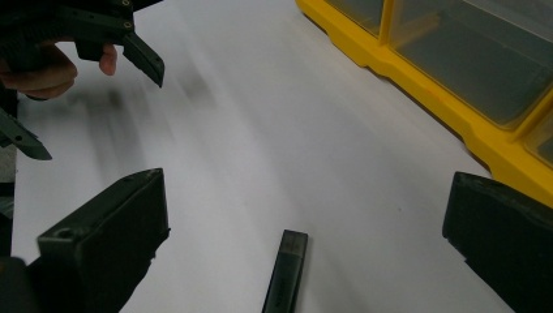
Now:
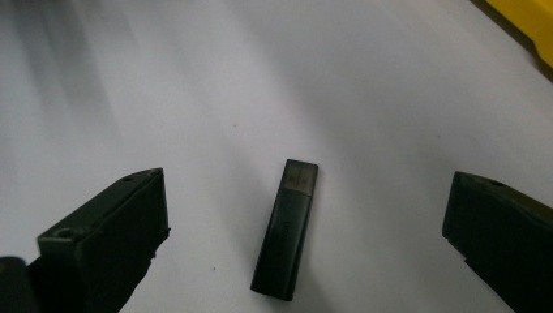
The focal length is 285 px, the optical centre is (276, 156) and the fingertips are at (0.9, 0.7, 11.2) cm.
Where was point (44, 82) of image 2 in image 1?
[104, 162]
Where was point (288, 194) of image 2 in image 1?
[285, 257]
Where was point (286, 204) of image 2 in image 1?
[284, 264]
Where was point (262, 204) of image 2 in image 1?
[264, 266]
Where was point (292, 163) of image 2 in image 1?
[288, 233]
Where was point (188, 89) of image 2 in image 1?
[210, 175]
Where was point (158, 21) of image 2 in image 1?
[191, 124]
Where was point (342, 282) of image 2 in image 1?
out of view
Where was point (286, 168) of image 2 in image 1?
[283, 237]
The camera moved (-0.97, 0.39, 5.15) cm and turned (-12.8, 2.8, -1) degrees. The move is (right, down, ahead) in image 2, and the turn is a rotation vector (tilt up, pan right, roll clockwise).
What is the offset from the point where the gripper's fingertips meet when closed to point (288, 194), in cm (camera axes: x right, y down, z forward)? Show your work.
In image 1: (285, 257)
Lens distortion: small
With the camera's turn undone = (285, 257) rotated by (12.8, -2.8, 1) degrees = (270, 190)
Parallax in x = 270 - 288 = -18 px
Pixels from centre = 270 - 276 = -6 px
Depth = (focal length × move right - pixels from centre × move ahead) / parallax = (285 × (-0.97) - (-6) × 5.15) / (-18) = (-276.45 - (-30.9)) / (-18) = -245.55 / (-18) = 13.6 cm
Right of the camera = (x - centre x) × depth / focal length = (288 - 276) × 13.6 / 285 = 0.6 cm
Down from the camera = (y - centre y) × depth / focal length = (194 - 156) × 13.6 / 285 = 1.8 cm
Offset = (right, down, depth) - fingertips = (0.6, 1.8, 13.6) - (0.9, 0.7, 11.2) = (-0.3, 1.1, 2.4) cm
Between the fingers? no
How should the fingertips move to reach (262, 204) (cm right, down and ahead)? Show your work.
In image 1: (264, 266)
Lens distortion: small, but there's too little parallax to triangulate reliably
Estimated depth ≈ 14.0 cm
Right of the camera = (x - centre x) × depth / focal length = (262 - 276) × 14.0 / 285 = -0.7 cm
Down from the camera = (y - centre y) × depth / focal length = (204 - 156) × 14.0 / 285 = 2.4 cm
Offset = (right, down, depth) - fingertips = (-0.7, 2.4, 14.0) - (0.9, 0.7, 11.2) = (-1.6, 1.7, 2.8) cm
Between the fingers? no
